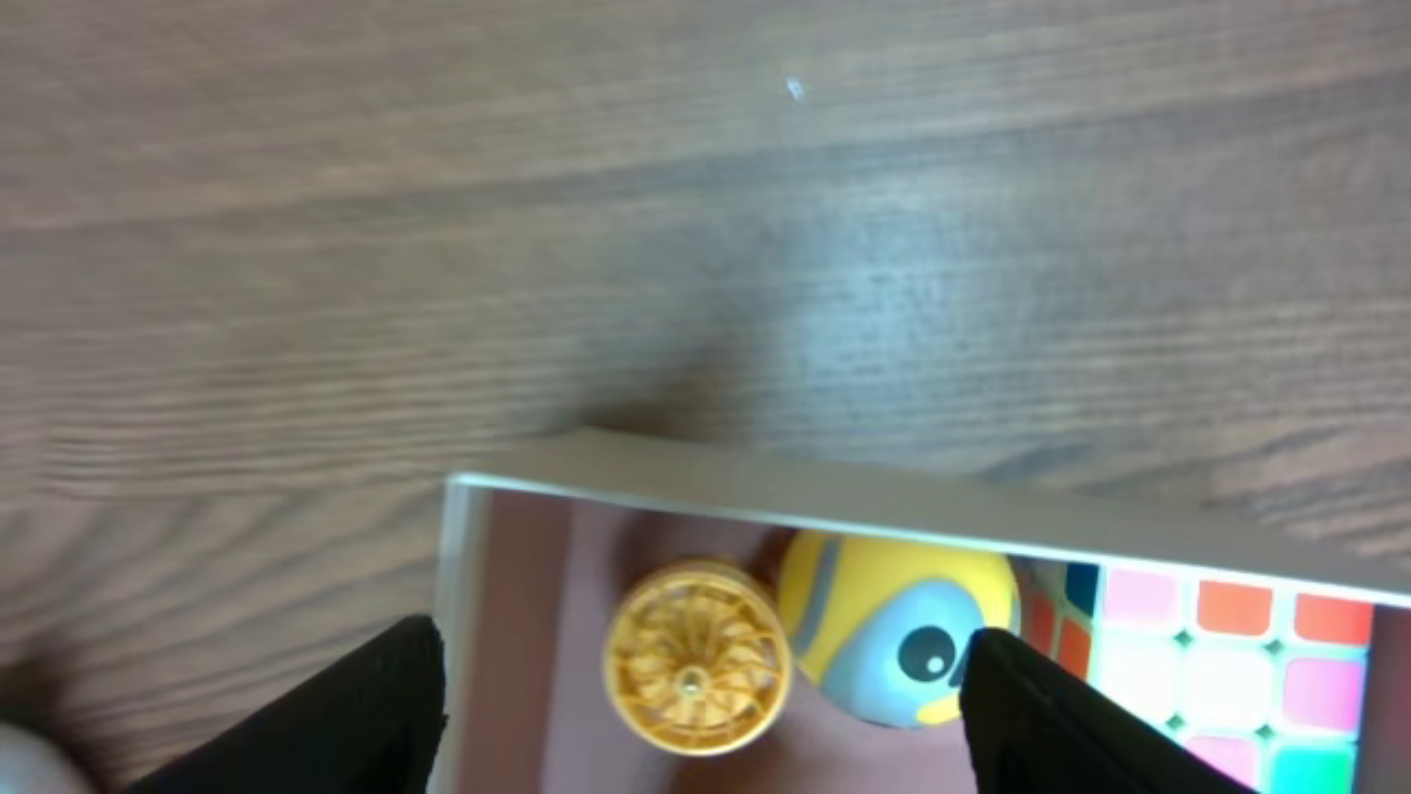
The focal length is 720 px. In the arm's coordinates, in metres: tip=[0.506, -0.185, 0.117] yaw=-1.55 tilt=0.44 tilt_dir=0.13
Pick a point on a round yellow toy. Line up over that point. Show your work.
Round yellow toy: at (889, 603)
Where the gripper would land: (725, 507)
Error right in the picture ~ 0.038 m
Error up in the picture ~ -0.012 m
Picture right, in the arm's axes = (cos(yaw), sin(yaw)) = (cos(-1.55), sin(-1.55)) = (0.021, -1.000)
Picture up, in the arm's axes = (-sin(yaw), cos(yaw)) = (1.000, 0.021)
Move = error right * picture right + error up * picture up = 0.038 * (0.021, -1.000) + (-0.012) * (1.000, 0.021) = (-0.011, -0.038) m
New position = tip + move = (0.506, -0.185) + (-0.011, -0.038) = (0.495, -0.223) m
Length of the move = sqrt((-0.011)**2 + (-0.038)**2) = 0.040 m
Lined up before the move (within 0.02 m)? 0.040 >= 0.02, so no
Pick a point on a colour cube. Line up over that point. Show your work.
Colour cube: at (1222, 658)
Where the gripper would land: (725, 507)
Error right in the picture ~ 0.108 m
Error up in the picture ~ -0.020 m
Picture right, in the arm's axes = (cos(yaw), sin(yaw)) = (cos(-1.55), sin(-1.55)) = (0.021, -1.000)
Picture up, in the arm's axes = (-sin(yaw), cos(yaw)) = (1.000, 0.021)
Move = error right * picture right + error up * picture up = 0.108 * (0.021, -1.000) + (-0.020) * (1.000, 0.021) = (-0.018, -0.108) m
New position = tip + move = (0.506, -0.185) + (-0.018, -0.108) = (0.488, -0.293) m
Length of the move = sqrt((-0.018)**2 + (-0.108)**2) = 0.109 m
Lined up before the move (within 0.02 m)? 0.109 >= 0.02, so no
